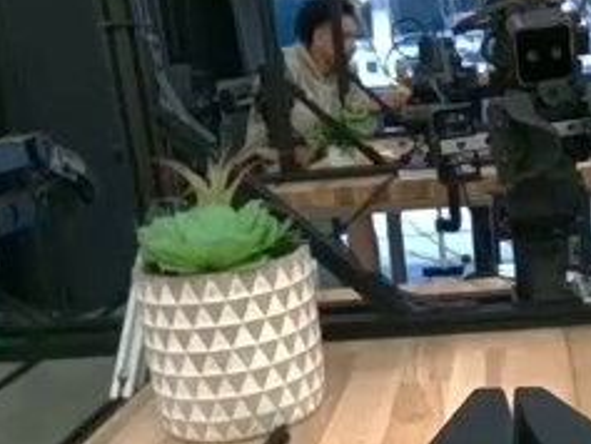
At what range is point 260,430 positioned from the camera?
592 millimetres

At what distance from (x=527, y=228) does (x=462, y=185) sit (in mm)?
882

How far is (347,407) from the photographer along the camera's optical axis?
0.62 meters

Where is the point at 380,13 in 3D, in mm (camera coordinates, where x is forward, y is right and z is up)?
(4743, 503, 1186)

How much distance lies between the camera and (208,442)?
1.956 ft

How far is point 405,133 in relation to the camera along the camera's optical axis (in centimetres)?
206.9

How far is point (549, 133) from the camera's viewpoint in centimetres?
57.6

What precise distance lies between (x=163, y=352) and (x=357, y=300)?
0.28 meters

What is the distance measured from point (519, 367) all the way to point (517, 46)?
0.26 meters

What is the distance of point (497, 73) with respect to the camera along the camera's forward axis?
0.63 metres

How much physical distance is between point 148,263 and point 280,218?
5.05 inches

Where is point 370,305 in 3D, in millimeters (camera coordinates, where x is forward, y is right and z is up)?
(798, 75, -83)

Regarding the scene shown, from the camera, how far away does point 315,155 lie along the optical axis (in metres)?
2.01

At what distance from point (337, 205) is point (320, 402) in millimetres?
1157

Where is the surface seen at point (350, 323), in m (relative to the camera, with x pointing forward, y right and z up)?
(0.779, 0.054, -0.097)

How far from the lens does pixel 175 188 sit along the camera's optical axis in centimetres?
77.1

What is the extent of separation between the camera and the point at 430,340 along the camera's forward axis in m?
0.75

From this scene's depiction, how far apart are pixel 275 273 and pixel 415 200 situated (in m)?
1.18
